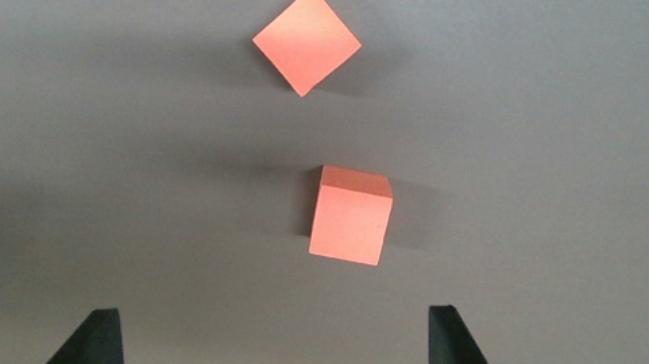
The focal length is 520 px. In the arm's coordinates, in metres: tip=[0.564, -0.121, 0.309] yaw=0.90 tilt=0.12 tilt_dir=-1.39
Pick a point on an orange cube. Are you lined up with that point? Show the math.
Orange cube: at (354, 202)
Spot straight below the gripper: (323, 118)
Gap right in the image ≈ 0.028 m
Gap up in the image ≈ -0.058 m
Image right, in the arm's axes = (cos(yaw), sin(yaw)) = (cos(0.90), sin(0.90)) = (0.622, 0.783)
Image up, in the arm's axes = (-sin(yaw), cos(yaw)) = (-0.783, 0.622)
Move = gap right * image right + gap up * image up = 0.028 * (0.622, 0.783) + (-0.058) * (-0.783, 0.622) = (0.063, -0.014) m
Goal = tip + move = (0.564, -0.121) + (0.063, -0.014) = (0.627, -0.135) m
Distance to move = sqrt(0.063^2 + (-0.014)^2) = 0.065 m
Lined up (within 0.02 m)? 0.065 >= 0.02, so no
